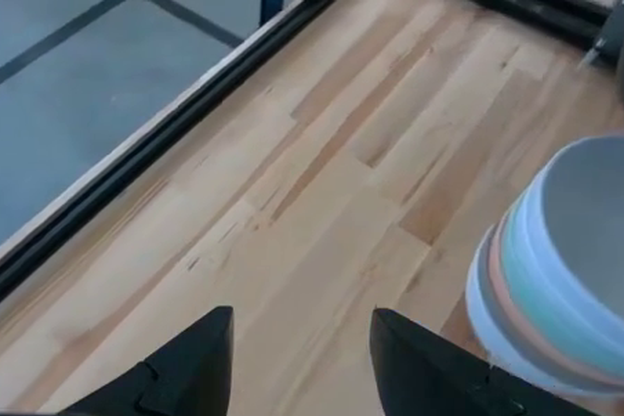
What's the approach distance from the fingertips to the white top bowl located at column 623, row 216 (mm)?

175 mm.

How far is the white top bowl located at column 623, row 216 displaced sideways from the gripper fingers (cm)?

21.3 cm right.

